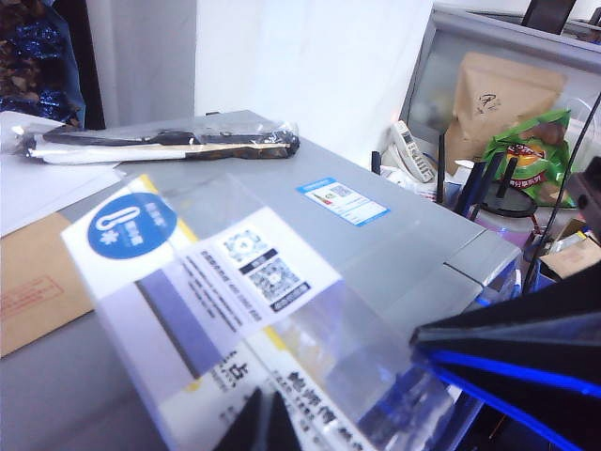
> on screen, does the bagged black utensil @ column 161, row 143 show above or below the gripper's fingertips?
above
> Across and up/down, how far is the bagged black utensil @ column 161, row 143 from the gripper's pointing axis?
left 110 millimetres, down 27 millimetres
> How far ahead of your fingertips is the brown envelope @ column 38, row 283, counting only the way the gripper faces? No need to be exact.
101 millimetres
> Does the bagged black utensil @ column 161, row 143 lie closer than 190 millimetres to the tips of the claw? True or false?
false
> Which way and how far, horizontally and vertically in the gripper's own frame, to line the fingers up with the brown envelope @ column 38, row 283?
left 122 millimetres, down 44 millimetres
